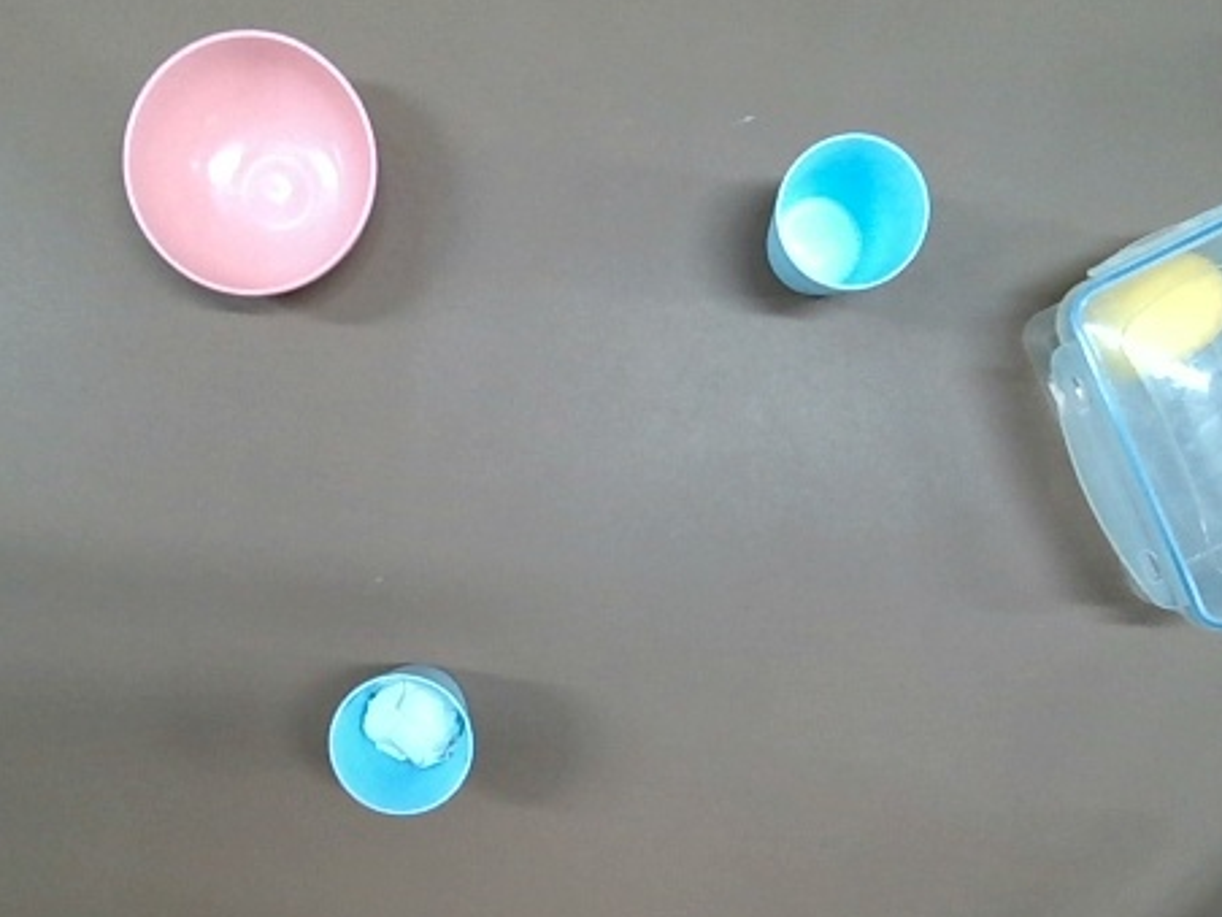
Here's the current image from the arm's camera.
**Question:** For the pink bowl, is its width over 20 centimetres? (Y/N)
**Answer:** N.

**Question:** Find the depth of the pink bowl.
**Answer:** It's 57.5 centimetres away.

